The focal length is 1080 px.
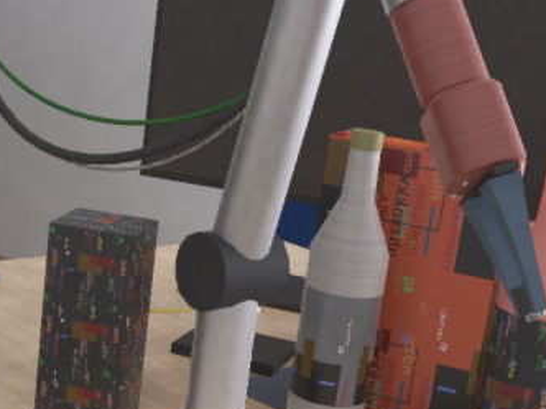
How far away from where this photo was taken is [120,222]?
93.0 centimetres

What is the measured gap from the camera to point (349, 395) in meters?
1.029

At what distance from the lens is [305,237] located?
272.6 centimetres

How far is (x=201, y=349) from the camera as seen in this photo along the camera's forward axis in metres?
0.908

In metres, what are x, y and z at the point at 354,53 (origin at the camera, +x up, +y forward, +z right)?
(0.204, 1.483, 0.109)

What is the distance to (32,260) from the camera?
1561 mm

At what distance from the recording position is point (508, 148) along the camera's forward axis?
27.08 inches

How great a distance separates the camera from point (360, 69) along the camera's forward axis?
4.868 feet

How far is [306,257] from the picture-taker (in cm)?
181.4

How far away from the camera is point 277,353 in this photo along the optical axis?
1240 millimetres
